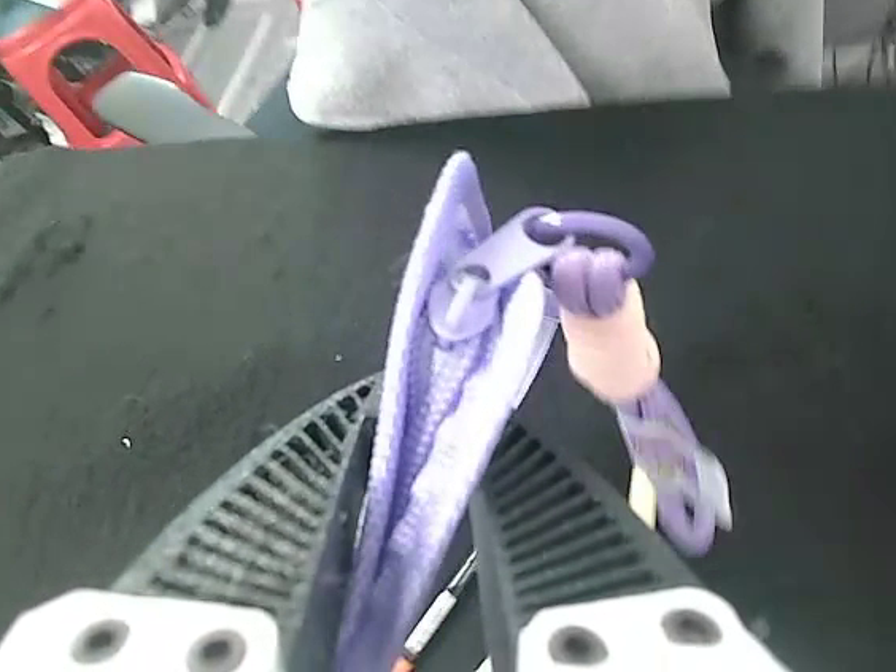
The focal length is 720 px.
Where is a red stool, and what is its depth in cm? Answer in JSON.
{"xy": [88, 16], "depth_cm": 141.8}
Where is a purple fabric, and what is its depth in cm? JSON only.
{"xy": [451, 394], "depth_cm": 11.5}
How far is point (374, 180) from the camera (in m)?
0.503
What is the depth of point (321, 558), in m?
0.089
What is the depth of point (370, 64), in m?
0.490
